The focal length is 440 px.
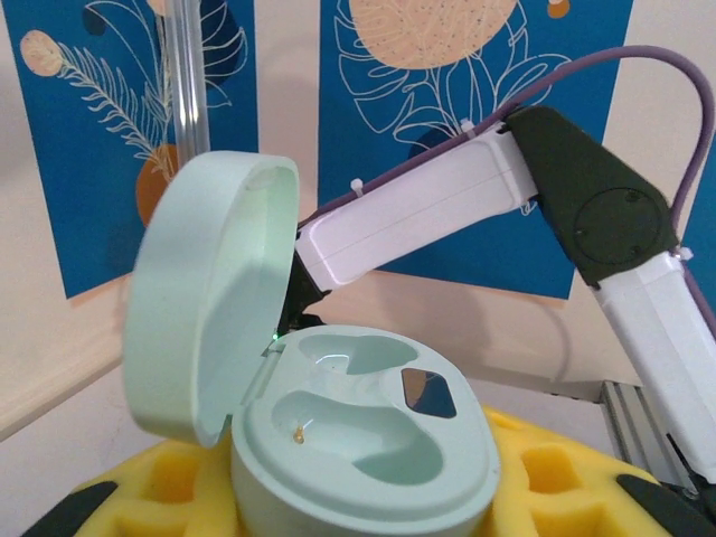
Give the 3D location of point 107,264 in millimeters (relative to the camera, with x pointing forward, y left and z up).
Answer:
(656, 376, 5)

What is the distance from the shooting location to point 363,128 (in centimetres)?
68.8

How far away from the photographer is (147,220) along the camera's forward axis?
28.41 inches

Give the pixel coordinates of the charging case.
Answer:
[358,448]

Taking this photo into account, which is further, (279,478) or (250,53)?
(250,53)

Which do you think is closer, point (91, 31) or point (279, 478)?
point (279, 478)

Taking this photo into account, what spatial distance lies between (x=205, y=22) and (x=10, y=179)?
39.3 cm

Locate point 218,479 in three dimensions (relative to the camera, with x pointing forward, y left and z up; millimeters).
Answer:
(70, 22, -34)

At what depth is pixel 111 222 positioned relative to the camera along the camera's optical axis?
0.652 meters

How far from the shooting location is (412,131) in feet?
2.187

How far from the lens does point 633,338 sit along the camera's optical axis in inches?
12.29

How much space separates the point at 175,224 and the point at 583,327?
720 mm

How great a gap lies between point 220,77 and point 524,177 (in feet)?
2.037

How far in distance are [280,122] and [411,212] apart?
1.599ft

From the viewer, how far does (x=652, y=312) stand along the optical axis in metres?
0.300

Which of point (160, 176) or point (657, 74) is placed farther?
point (160, 176)

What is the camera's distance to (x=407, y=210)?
31.8cm

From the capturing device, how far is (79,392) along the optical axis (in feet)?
1.992
